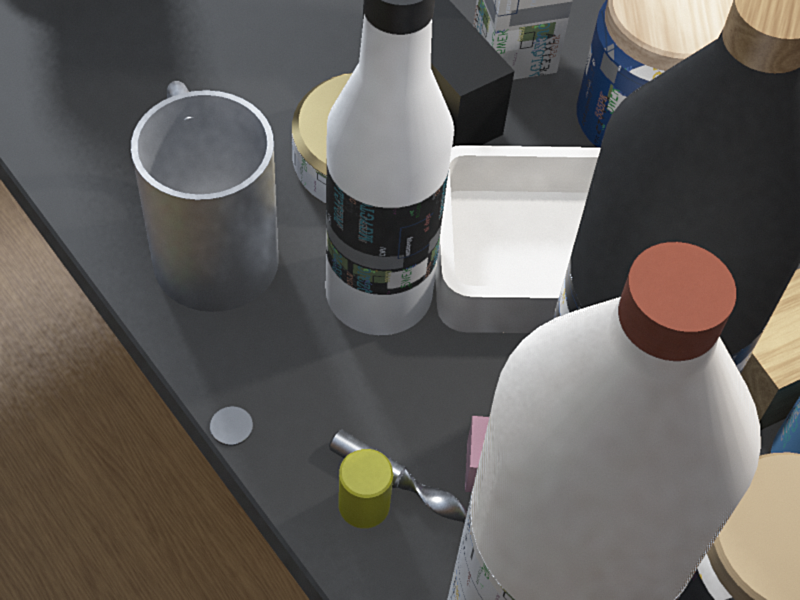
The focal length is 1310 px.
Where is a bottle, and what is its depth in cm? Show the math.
Pixel: (387, 174)
Edge pixels: (326, 165), (448, 168)
Span in the image = sqrt((448 - 326)**2 + (168 - 165)**2) = 122 px
Physical span ~ 5.8 cm
Depth = focal length * physical span / span in the image = 1310 * 5.8 / 122 = 62.3 cm
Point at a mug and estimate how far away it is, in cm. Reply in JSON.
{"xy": [213, 229], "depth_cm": 65.5}
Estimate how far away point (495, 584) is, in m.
0.480
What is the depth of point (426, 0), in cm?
53.4
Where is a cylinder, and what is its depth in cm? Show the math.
Pixel: (365, 488)
Edge pixels: (339, 488), (391, 489)
Span in the image = sqrt((391 - 339)**2 + (489 - 488)**2) = 52 px
Physical span ~ 2.5 cm
Depth = focal length * physical span / span in the image = 1310 * 2.5 / 52 = 63.0 cm
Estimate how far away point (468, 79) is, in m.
0.746
